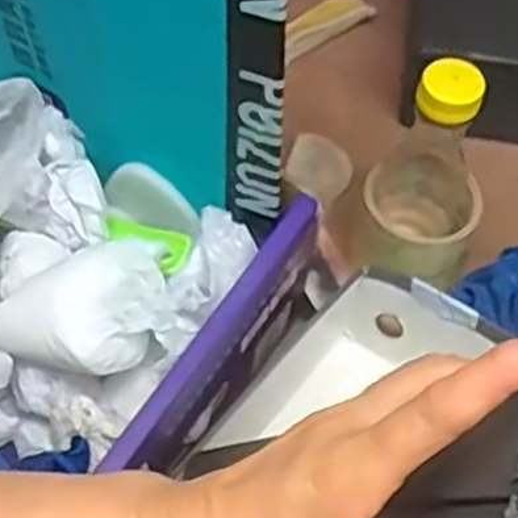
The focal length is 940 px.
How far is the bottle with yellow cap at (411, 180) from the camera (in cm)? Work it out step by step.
Edge pixels: (470, 61), (384, 272)
Real size ≈ 16.5 cm
Size in the image = √((470 - 384)² + (272 - 61)²) = 228 px
Depth = focal length × real size / size in the image = 940 × 16.5 / 228 = 68.0 cm
